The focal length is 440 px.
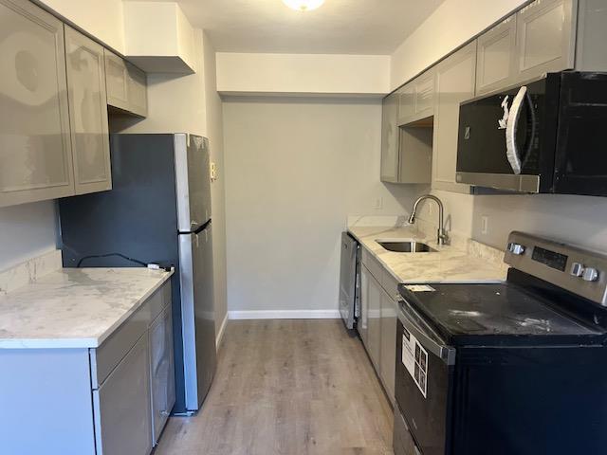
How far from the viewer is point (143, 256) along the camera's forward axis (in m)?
2.43

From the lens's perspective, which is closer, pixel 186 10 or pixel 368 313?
pixel 186 10

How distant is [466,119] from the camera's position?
1873mm

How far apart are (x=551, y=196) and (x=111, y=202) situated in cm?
221

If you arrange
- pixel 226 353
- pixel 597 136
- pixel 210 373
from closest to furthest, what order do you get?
pixel 597 136, pixel 210 373, pixel 226 353

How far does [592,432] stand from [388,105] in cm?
296

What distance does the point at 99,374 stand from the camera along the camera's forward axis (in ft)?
5.06

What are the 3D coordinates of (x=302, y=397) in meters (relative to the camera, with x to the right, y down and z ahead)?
(-0.01, 1.11, 2.85)

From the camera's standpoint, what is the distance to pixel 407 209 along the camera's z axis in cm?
419

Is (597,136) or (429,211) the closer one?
(597,136)

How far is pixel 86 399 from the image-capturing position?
152 cm

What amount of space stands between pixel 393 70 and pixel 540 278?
2363 millimetres

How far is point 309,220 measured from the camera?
4191 millimetres

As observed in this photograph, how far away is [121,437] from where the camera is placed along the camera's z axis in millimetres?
1723

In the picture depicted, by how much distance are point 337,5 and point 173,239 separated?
1.63 m

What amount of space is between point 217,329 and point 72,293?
181cm

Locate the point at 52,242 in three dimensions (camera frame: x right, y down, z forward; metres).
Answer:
(-1.36, 0.08, 2.37)

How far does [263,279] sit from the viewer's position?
4.23m

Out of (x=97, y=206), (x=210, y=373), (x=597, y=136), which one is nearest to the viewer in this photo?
(x=597, y=136)

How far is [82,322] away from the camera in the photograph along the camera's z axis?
63.0 inches

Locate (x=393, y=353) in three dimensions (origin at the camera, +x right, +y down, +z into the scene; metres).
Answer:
(0.50, 0.70, 2.44)

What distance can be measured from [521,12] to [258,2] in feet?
4.59

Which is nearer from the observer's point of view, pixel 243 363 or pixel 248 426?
pixel 248 426
